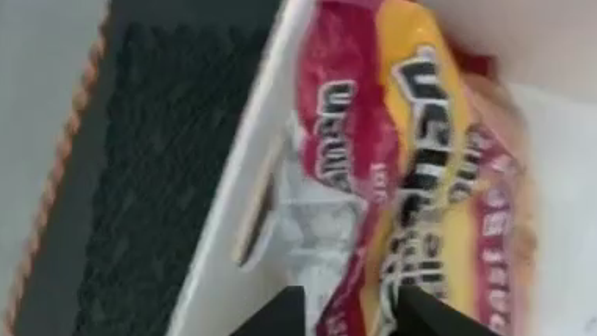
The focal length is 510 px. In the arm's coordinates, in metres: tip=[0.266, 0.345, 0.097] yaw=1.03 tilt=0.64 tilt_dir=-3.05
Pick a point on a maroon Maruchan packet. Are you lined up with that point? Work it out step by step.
Maroon Maruchan packet: pixel (423, 201)
Where the gripper would land, going straight down: (350, 309)
Error right in the picture ≈ 0.016 m
Error up in the picture ≈ 0.021 m
Picture right, in the arm's axes = (cos(yaw), sin(yaw)) = (cos(1.03), sin(1.03)) = (0.515, 0.857)
Picture up, in the arm's axes = (-sin(yaw), cos(yaw)) = (-0.857, 0.515)
Move = error right · picture right + error up · picture up = 0.016 · (0.515, 0.857) + 0.021 · (-0.857, 0.515) = (-0.010, 0.025) m
Goal = tip + move = (0.266, 0.345) + (-0.010, 0.025) = (0.256, 0.370) m
Length of the move = √((-0.010)² + 0.025²) = 0.027 m
Lined up (within 0.02 m)? 0.027 ≥ 0.02, so no
